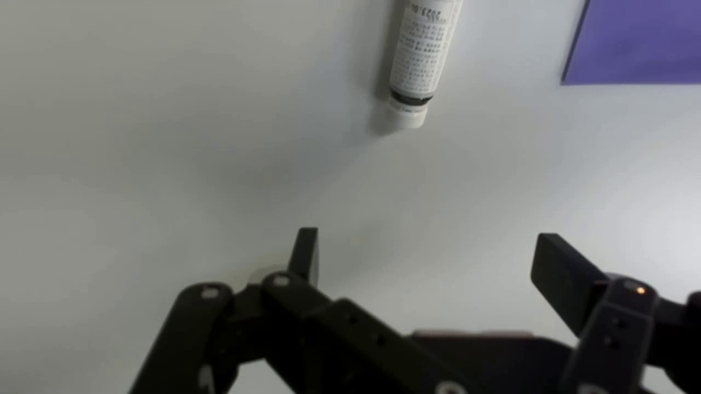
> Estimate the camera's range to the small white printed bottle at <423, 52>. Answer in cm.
17.9cm from the camera.
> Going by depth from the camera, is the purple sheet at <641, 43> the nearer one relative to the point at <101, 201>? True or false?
true
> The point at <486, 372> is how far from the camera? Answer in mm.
The camera is 85mm from the point at <486, 372>.
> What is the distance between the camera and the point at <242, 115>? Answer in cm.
Depth: 22.9cm.
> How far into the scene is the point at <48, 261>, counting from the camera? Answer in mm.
Roughly 321mm.
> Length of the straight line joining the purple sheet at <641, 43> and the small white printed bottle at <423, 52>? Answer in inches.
It comes to 4.3in.
